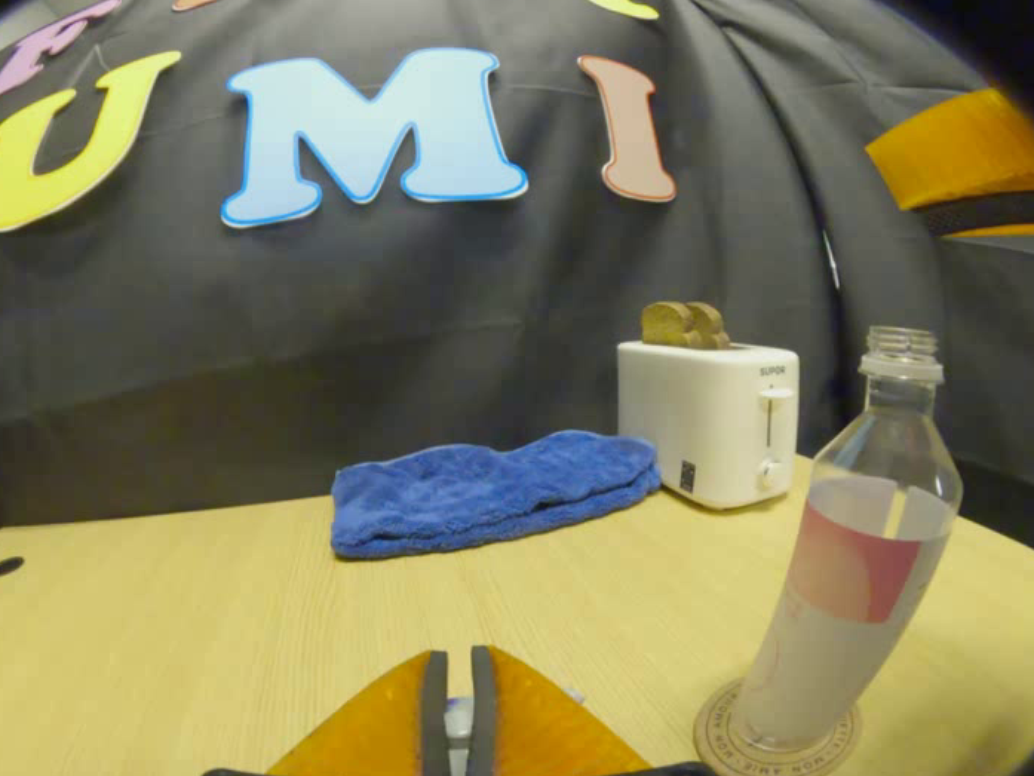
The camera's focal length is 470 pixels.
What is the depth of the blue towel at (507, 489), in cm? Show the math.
Actual span ≈ 32.7 cm
Edge pixels: (336, 511), (655, 471)
Apparent span = √((655 − 336)² + (511 − 471)²) = 321 px
Distance = focal length × actual span / apparent span = 470 × 32.7 / 321 = 47.9 cm
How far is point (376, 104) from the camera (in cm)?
42.6
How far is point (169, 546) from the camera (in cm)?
43.7
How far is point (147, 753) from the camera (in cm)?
16.5
